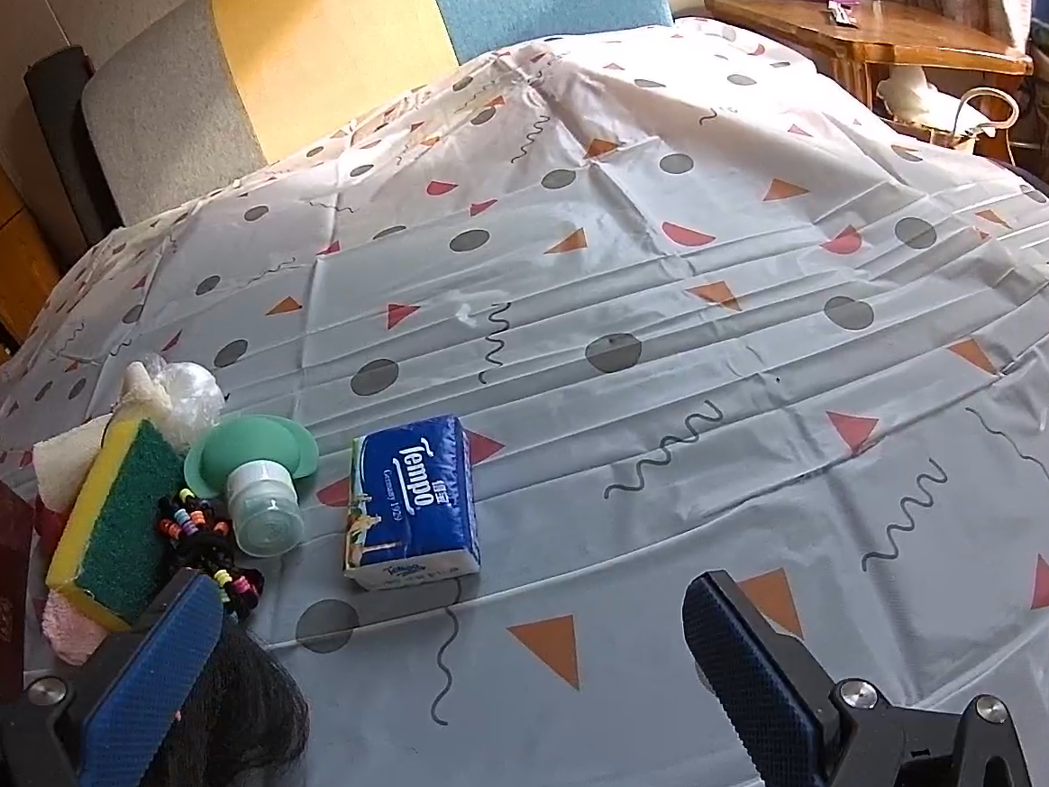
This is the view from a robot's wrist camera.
What does the blue Tempo tissue pack at pixel [412, 495] measure across?
About 55 mm
How distant is the blue Tempo tissue pack at pixel [412, 495] from the yellow-green sponge at pixel [106, 563]?
About 151 mm
